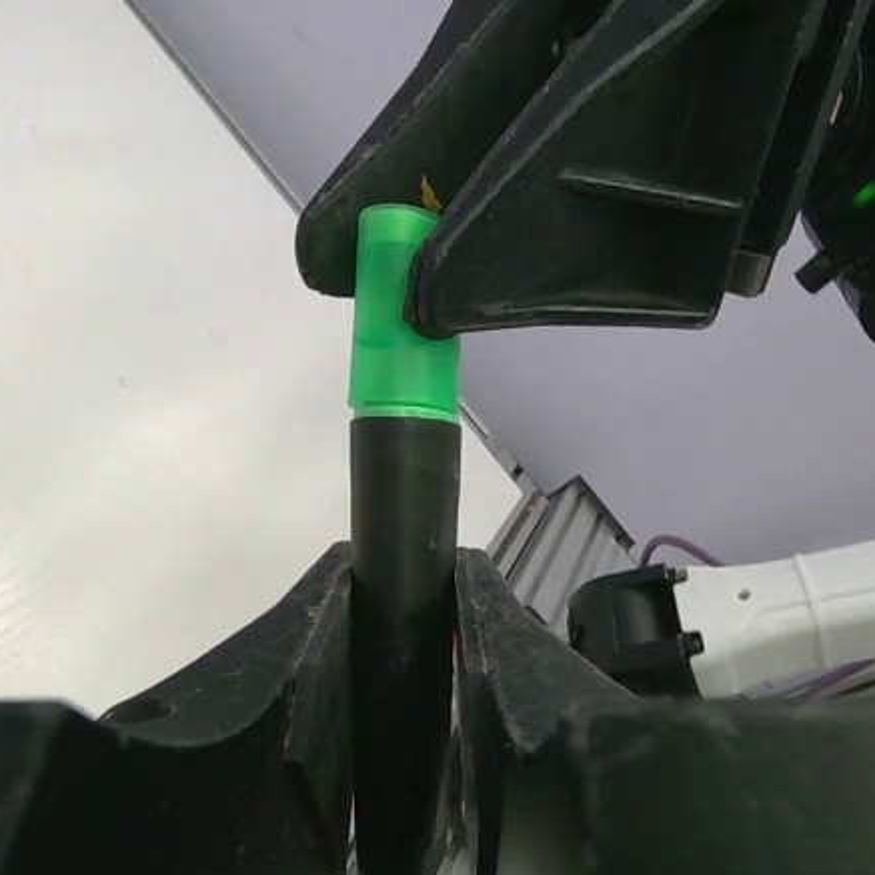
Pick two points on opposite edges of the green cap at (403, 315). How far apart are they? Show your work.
Physical size ≈ 3.3 cm
Endpoints: (403, 207), (403, 417)
Size in pixels = 417 - 207 = 210 px
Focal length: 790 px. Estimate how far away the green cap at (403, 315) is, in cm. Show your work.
Depth = focal length × physical size / size in pixels = 790 × 3.3 / 210 = 12.4 cm
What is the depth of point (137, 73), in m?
0.610
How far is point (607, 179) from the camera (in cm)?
14.1
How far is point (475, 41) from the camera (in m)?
0.138
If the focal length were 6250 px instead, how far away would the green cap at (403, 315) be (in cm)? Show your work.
Depth = focal length × physical size / size in pixels = 6250 × 3.3 / 210 = 98.2 cm
